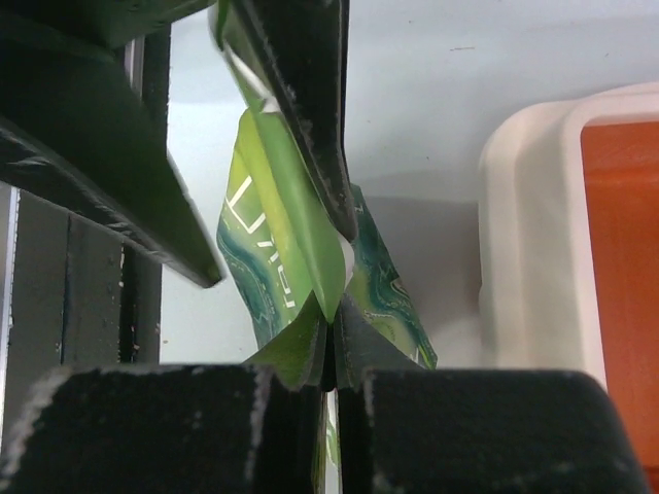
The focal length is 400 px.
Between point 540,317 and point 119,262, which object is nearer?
point 540,317

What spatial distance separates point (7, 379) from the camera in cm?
41.3

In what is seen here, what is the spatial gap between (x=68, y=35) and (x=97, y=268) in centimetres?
37.3

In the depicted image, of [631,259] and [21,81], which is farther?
[631,259]

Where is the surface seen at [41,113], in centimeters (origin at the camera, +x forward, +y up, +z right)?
(8.5, 2.8, -6.2)

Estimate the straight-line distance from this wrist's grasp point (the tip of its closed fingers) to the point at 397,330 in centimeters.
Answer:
12.3

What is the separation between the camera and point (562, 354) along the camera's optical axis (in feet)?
0.78

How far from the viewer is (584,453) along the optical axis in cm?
2.9

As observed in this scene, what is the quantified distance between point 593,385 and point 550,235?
243 millimetres

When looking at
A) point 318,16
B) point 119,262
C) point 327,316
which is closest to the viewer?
point 318,16

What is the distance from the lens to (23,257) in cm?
42.6

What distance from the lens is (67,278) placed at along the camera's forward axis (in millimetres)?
422

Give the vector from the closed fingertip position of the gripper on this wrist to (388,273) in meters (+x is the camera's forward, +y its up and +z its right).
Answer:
(0.164, -0.006, 0.046)

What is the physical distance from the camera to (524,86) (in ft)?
1.34

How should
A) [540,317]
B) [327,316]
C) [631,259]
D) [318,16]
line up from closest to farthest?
[318,16]
[327,316]
[540,317]
[631,259]

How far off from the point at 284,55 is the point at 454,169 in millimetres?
359

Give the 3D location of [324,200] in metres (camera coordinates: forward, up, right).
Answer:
(0.111, 0.012, -0.002)

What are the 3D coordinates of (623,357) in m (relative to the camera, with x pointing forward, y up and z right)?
(0.370, -0.108, 0.277)

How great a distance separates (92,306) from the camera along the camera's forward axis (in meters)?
0.42

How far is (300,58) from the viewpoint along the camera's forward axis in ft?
0.26

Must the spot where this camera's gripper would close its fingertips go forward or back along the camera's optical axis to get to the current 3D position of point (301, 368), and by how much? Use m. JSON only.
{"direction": "back", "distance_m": 0.075}

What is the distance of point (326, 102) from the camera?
88 mm

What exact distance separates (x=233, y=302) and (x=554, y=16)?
448 mm

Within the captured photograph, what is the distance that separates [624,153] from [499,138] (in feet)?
0.47

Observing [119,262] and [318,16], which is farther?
[119,262]

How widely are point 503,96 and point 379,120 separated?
0.13 meters

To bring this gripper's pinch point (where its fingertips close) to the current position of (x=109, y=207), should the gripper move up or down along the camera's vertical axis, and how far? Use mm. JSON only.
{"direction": "up", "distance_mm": 26}
